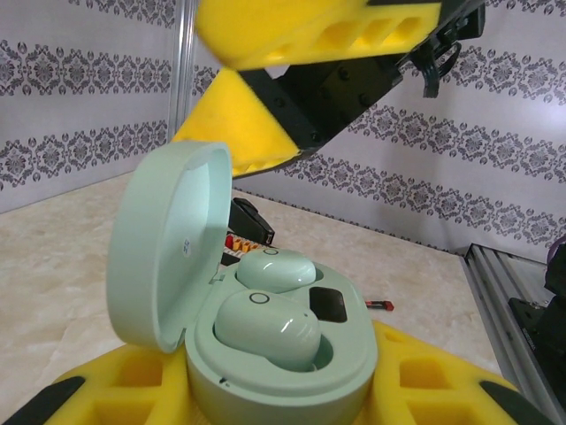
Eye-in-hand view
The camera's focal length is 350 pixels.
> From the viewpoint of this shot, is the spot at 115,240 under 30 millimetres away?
No.
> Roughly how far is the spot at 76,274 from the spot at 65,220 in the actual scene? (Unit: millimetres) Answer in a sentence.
The Euclidean distance from the spot at 76,274 to the spot at 65,220 measures 149 millimetres.
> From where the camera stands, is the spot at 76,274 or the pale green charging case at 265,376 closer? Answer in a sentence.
Looking at the spot at 76,274 and the pale green charging case at 265,376, what sits nearer the lens is the pale green charging case at 265,376.
